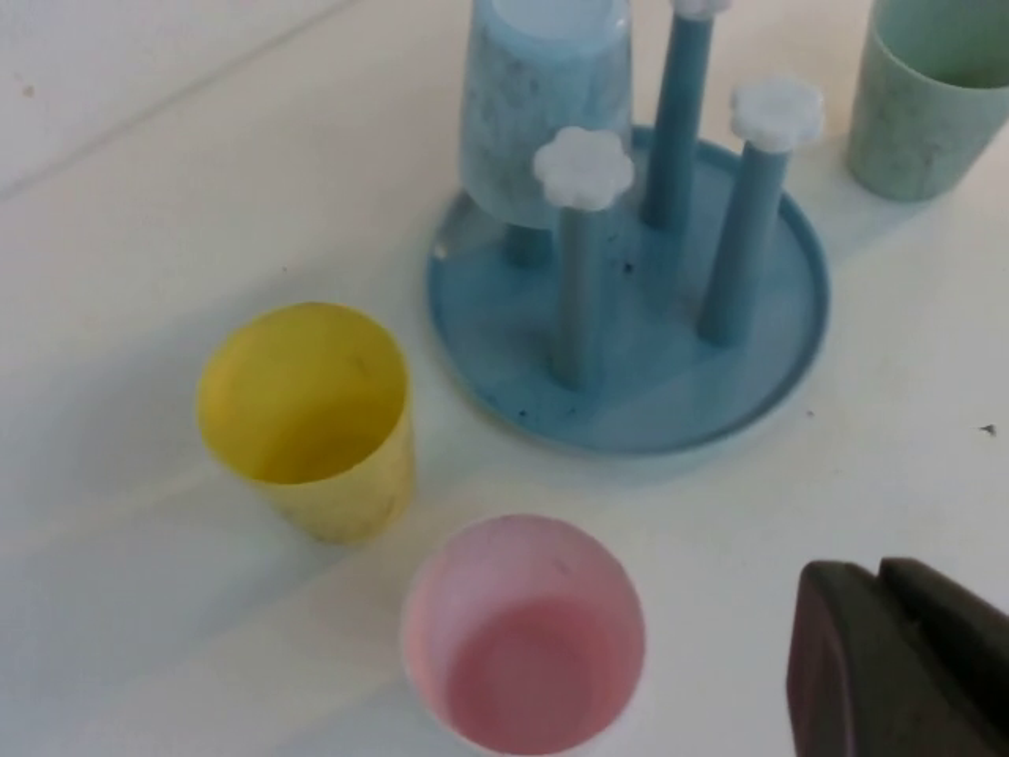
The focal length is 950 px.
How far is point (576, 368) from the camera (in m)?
0.425
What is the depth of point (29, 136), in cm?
50.0
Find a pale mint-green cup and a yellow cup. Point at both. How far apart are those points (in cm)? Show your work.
Pale mint-green cup: pixel (951, 63), depth ≈ 46.2 cm
Yellow cup: pixel (303, 398), depth ≈ 39.8 cm
Offset in the image plane ≈ 34.0 cm
Depth offset = 46.2 - 39.8 = 6.4 cm
Distance = √(offset in the image plane² + depth offset²) = √(34.0² + 6.4²) = 34.6 cm
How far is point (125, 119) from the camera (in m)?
0.529
